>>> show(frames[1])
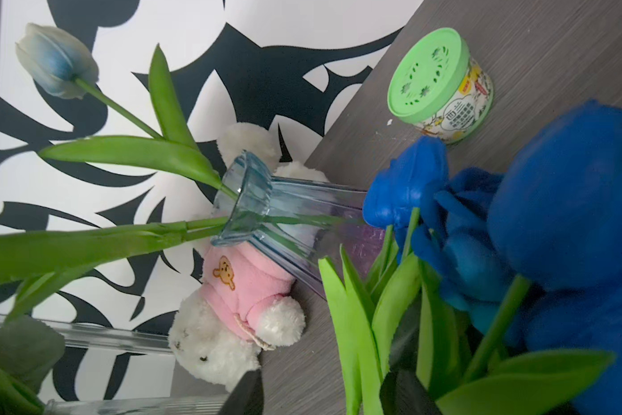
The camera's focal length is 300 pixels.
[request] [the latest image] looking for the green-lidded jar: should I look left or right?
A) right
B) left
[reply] A
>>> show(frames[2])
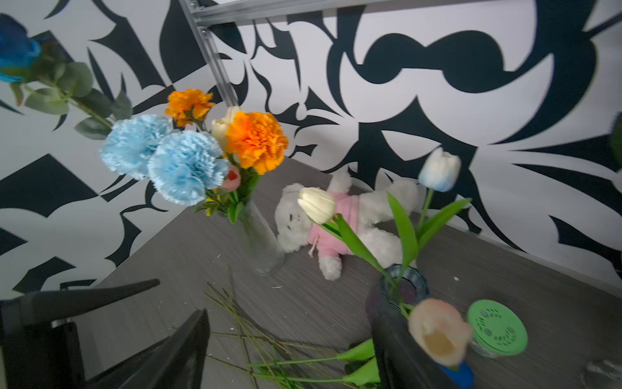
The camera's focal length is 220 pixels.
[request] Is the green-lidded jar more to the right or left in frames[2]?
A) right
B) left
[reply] A
